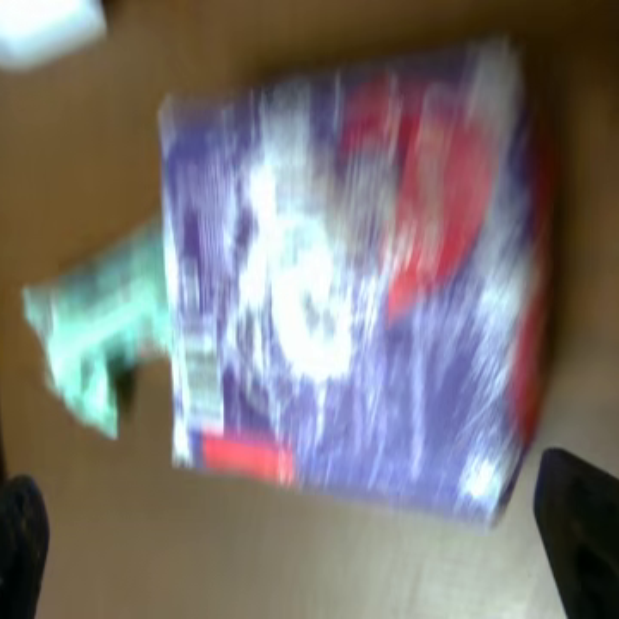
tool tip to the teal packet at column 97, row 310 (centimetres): 18.3
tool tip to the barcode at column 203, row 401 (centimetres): 11.3
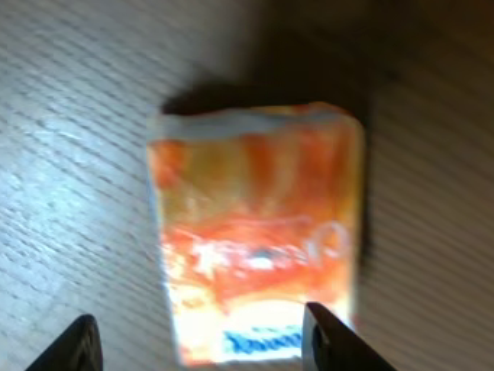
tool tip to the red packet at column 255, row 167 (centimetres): 4.6
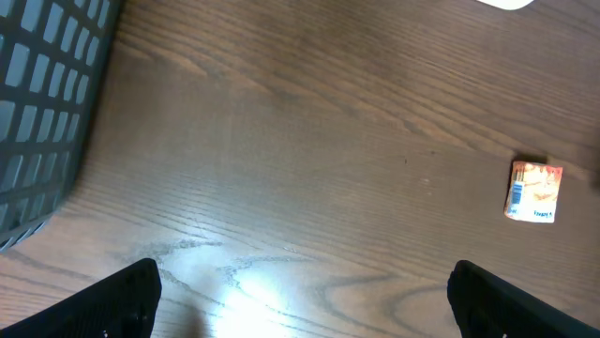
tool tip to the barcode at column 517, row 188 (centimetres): 41.3
